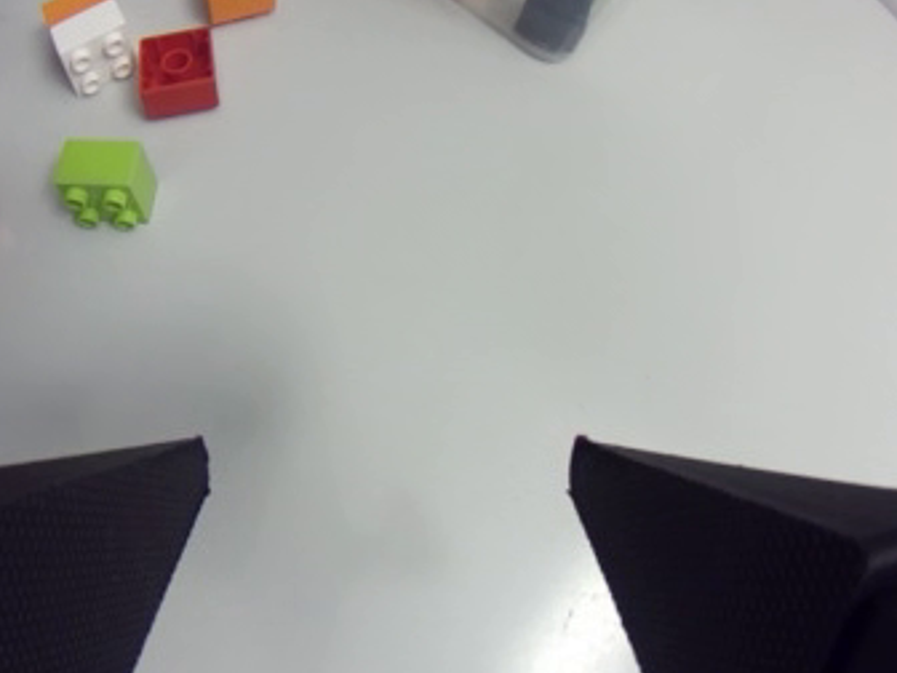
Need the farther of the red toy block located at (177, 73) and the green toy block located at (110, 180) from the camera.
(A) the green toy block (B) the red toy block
B
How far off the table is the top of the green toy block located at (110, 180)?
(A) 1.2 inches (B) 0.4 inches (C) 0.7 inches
A
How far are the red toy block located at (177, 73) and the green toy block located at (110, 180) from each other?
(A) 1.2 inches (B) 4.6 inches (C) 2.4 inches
C
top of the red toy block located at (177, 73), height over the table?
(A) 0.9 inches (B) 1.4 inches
A
